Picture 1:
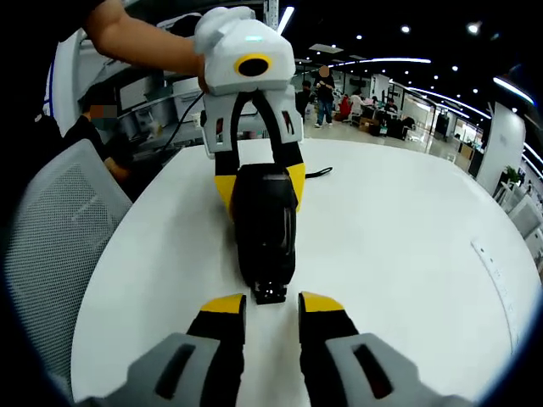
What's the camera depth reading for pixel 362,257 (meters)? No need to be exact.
0.17 m

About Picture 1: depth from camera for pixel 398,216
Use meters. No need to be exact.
0.22 m

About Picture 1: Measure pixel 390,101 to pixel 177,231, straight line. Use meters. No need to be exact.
5.47 m

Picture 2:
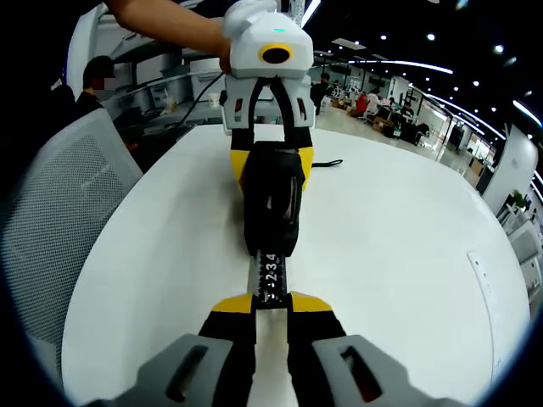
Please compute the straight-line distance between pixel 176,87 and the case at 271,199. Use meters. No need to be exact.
1.34 m

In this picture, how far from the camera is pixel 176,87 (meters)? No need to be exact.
0.91 m

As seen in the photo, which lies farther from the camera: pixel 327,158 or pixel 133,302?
pixel 327,158

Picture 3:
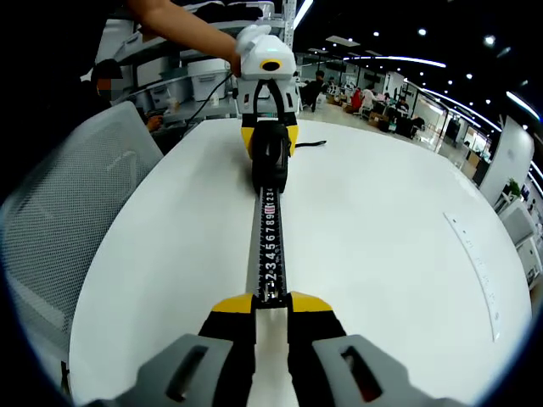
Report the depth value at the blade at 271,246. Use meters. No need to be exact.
0.15 m

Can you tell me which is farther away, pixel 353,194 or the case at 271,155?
pixel 353,194

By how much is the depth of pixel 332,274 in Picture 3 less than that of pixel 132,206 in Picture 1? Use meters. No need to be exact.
0.08 m

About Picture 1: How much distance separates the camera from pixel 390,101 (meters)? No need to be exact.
3.44 m

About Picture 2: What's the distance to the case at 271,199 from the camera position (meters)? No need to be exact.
0.13 m

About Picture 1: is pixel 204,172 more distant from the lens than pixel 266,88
yes

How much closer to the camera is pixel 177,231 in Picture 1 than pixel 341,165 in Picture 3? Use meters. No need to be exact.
0.12 m

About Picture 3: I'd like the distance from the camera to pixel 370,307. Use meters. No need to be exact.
0.13 m

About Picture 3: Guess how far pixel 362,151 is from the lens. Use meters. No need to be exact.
0.39 m

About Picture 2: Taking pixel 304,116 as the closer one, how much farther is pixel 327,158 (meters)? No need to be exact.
0.16 m

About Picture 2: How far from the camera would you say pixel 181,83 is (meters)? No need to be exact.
0.94 m

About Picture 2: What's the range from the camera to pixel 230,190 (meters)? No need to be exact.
0.23 m

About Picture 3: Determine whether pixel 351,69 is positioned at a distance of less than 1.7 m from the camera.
no

